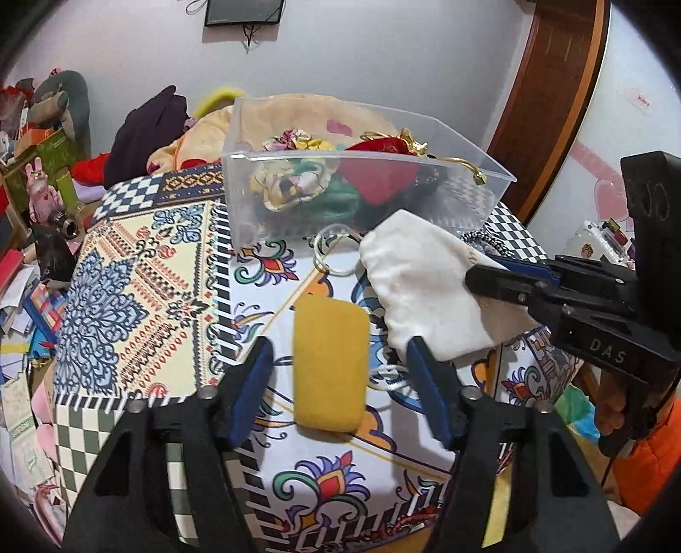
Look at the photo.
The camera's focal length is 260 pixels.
Find the red pouch and give the pixel. <383, 170>
